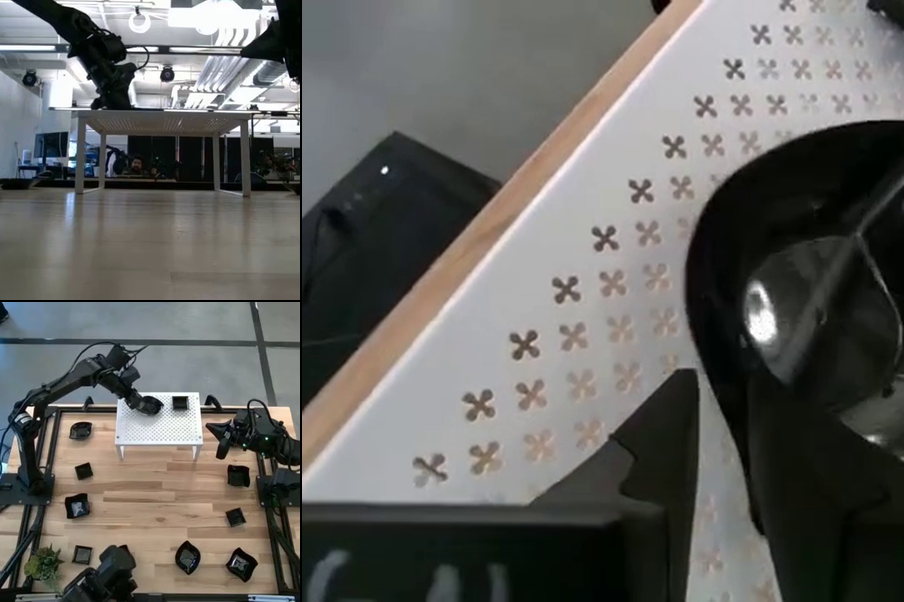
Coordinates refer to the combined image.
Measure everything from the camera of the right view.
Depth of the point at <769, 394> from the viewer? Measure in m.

Estimated at 0.090m.

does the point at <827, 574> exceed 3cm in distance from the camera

Yep.

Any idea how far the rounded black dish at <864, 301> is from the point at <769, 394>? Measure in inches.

They're about 2.5in apart.

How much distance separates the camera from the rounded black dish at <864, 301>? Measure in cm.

Somewhere near 13.5cm.

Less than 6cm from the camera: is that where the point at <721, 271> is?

Nope.

